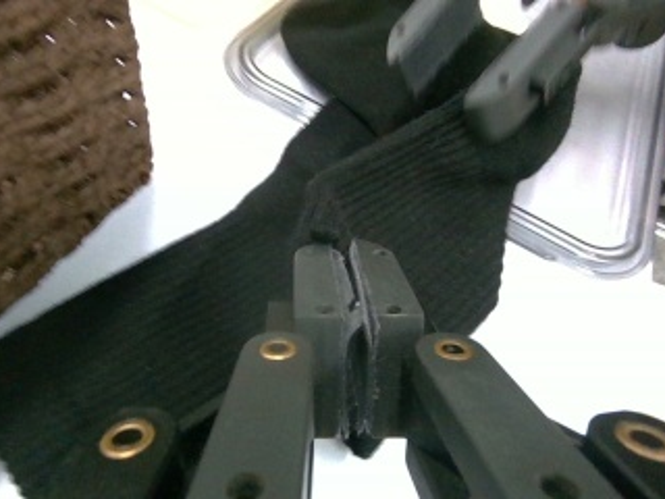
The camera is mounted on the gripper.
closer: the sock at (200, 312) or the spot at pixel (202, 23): sock at (200, 312)
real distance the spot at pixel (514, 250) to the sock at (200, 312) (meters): 0.122
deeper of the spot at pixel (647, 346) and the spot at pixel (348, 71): spot at pixel (348, 71)
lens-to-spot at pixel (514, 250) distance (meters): 0.179
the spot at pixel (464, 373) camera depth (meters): 0.066
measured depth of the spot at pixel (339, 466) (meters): 0.124
